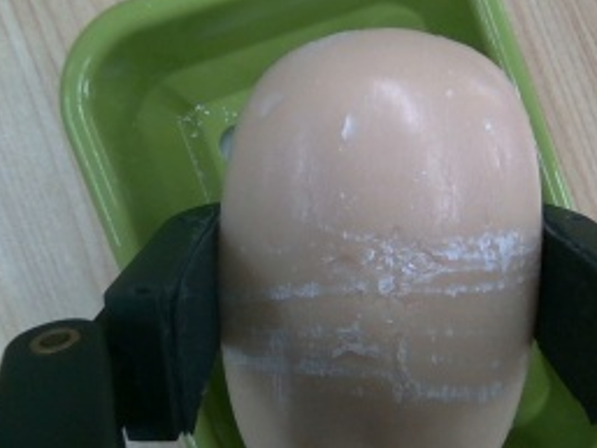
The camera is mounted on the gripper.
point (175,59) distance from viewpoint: 4.7 in
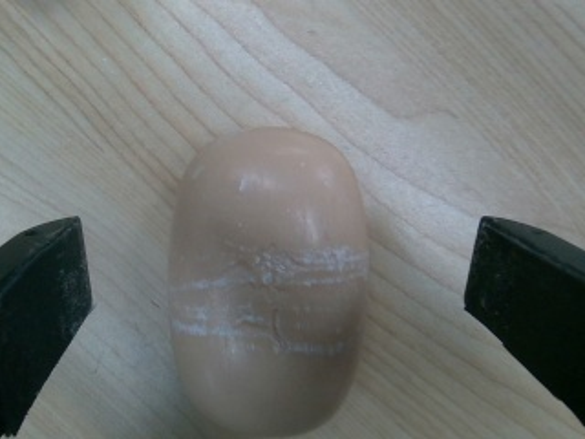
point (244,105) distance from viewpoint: 5.0 in
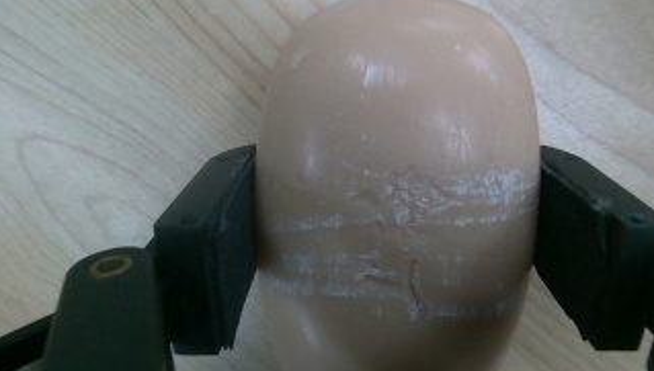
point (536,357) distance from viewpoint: 4.7 in
